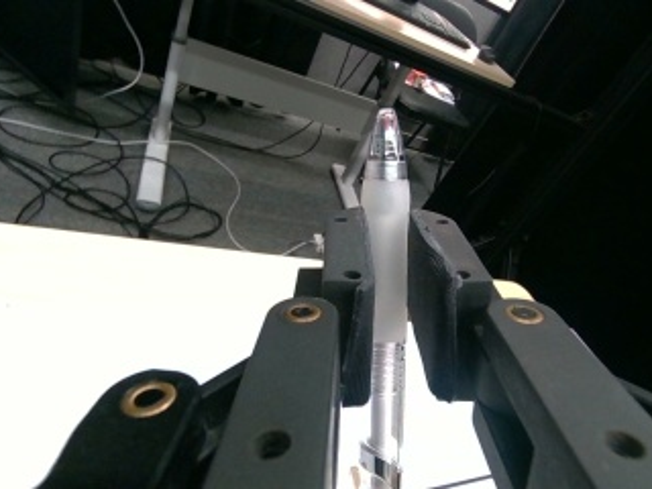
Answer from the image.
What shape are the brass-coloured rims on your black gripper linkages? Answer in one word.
round
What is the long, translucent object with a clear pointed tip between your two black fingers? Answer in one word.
pen
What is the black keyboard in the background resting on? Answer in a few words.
on a desk
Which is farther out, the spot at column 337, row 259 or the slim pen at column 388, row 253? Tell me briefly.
The slim pen at column 388, row 253 is farther.
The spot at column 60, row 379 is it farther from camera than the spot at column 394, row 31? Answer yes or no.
no
